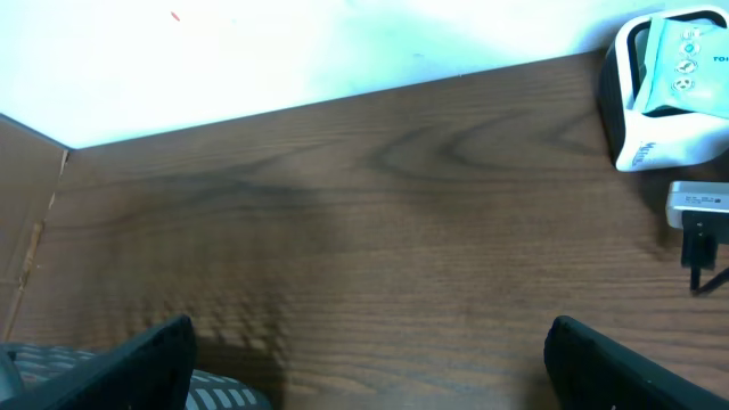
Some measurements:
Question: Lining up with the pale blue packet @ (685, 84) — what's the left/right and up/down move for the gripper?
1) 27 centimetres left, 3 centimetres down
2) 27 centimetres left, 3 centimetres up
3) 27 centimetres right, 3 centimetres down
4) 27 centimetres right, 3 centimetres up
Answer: 4

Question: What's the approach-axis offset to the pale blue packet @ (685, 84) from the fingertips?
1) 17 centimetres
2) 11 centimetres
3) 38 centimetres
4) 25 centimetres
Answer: 4

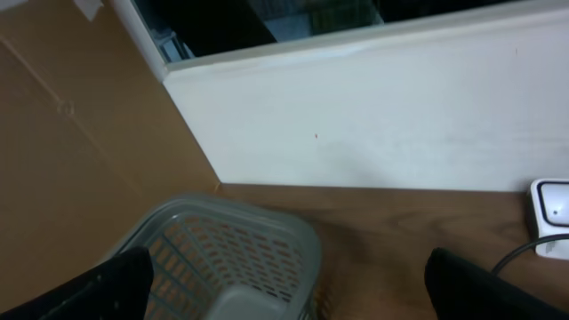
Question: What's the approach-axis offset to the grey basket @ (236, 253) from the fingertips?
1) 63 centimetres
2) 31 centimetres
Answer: 2

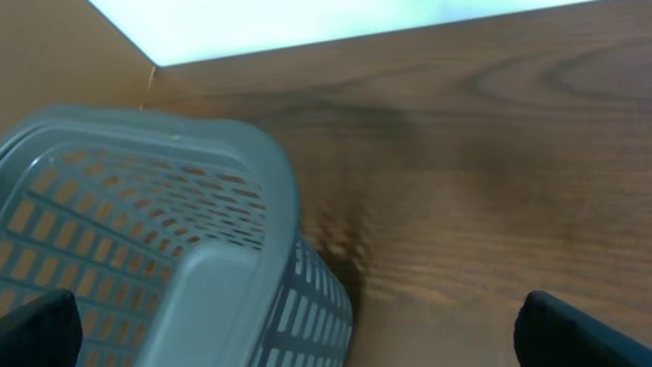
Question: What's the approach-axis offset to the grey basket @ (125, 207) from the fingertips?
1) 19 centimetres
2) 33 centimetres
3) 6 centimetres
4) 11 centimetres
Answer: 2

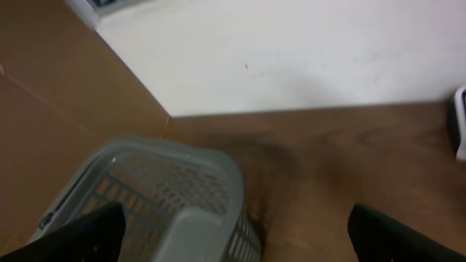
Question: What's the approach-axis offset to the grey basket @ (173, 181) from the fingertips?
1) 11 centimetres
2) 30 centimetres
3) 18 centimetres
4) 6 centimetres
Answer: 2

